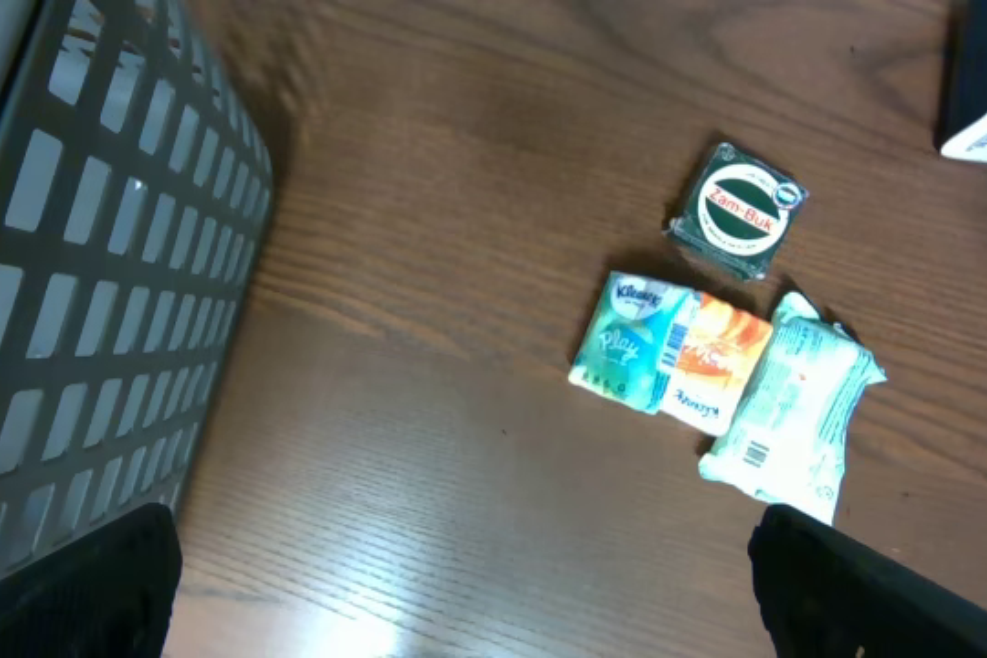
Operator: Moving the dark green round-labelled Zam-Buk tin near [744, 200] horizontally to reach the grey basket near [72, 167]: right or left?
Robot: Left
Operator: When the grey basket near [72, 167] is moved to the mint wipes pack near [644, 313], does it go right or left in the photo?
Robot: Right
Operator: Toward the snack bag near [777, 456]: must the grey basket near [72, 167] shift left or right in the frame?
Robot: Right
Operator: In screen terms, is the mint wipes pack up or down from the snack bag near [777, 456]?
Robot: Up
Operator: The grey basket near [72, 167] is staying where it is; to get the dark green round-labelled Zam-Buk tin near [744, 200] there, must it go farther from the camera or closer to it?
Robot: Closer
Operator: Is the width of the dark green round-labelled Zam-Buk tin near [744, 200] greater than 15 cm?
Robot: No
Operator: Is the mint wipes pack less wide than 12 cm?
Robot: Yes
Operator: Up or down in the image: which way must the grey basket near [72, 167] move to reach the snack bag near [777, 456]?
Robot: Down
